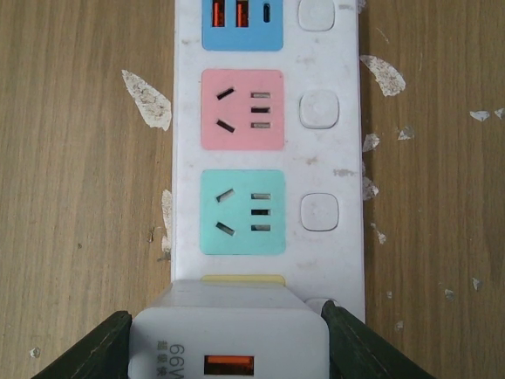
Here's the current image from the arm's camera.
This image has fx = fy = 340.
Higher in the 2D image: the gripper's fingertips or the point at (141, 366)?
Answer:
the gripper's fingertips
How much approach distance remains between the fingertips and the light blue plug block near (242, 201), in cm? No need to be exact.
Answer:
about 5cm
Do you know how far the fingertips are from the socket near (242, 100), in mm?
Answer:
about 89mm
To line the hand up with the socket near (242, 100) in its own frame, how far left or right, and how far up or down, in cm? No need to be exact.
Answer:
1cm right, 5cm up
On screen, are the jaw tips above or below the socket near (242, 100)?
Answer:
below
